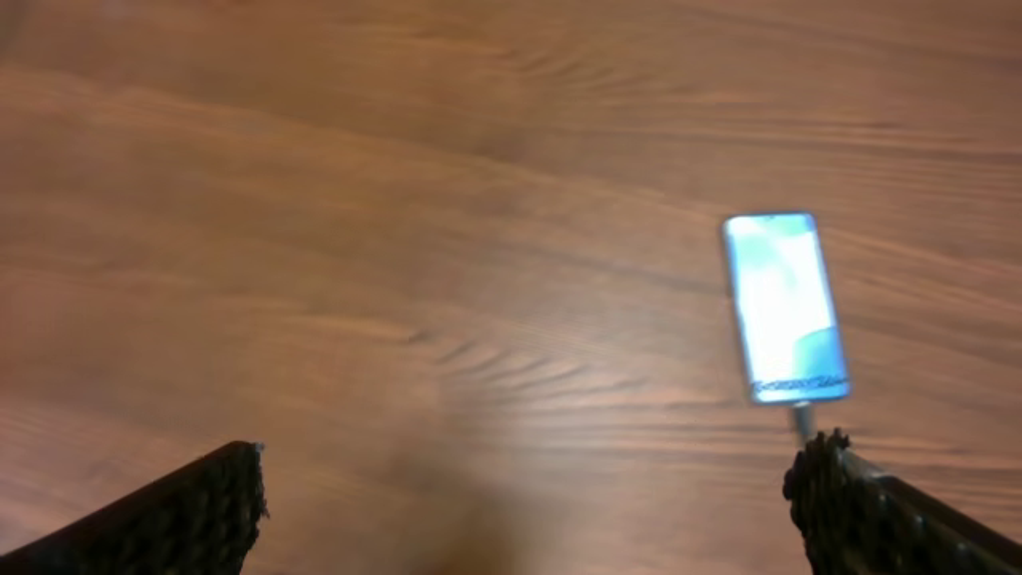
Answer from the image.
- How long is the phone physically?
- 0.157 m.
- Not the length, the width: how wide is the phone?
- 0.081 m.
